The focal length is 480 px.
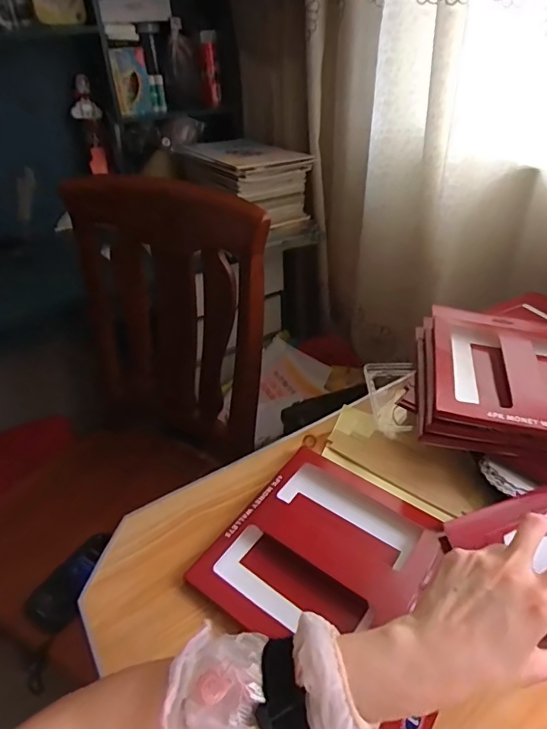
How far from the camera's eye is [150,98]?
3.923 ft

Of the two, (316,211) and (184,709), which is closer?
(184,709)

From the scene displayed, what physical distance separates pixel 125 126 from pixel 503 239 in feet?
3.008

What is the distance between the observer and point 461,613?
32.8 cm

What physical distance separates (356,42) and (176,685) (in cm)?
112.6

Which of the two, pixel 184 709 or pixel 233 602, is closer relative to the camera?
pixel 184 709

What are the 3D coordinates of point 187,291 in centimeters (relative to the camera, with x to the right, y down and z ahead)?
(-16.3, -14.2, 92.0)

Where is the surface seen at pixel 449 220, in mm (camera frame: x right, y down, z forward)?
(338, -277, 897)

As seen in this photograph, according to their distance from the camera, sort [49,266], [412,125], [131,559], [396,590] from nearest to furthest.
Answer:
[396,590]
[131,559]
[412,125]
[49,266]

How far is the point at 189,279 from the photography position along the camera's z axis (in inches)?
35.35

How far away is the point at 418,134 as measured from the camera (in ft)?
3.164

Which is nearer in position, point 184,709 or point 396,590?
point 184,709

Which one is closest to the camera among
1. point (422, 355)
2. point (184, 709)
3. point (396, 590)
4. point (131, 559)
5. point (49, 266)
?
point (184, 709)

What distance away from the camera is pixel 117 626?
45.0 cm

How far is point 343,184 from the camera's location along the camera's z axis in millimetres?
1167

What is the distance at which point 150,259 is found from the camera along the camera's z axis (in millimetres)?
946

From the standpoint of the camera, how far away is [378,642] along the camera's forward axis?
0.328 m

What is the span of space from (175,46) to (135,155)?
28.2 cm

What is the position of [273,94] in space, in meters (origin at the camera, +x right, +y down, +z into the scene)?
(0.002, -0.671, 1.162)

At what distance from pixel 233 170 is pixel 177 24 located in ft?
1.438

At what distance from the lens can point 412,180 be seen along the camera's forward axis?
1032 mm

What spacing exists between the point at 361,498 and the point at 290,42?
3.465 feet

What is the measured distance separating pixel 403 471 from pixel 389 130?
2.376 ft
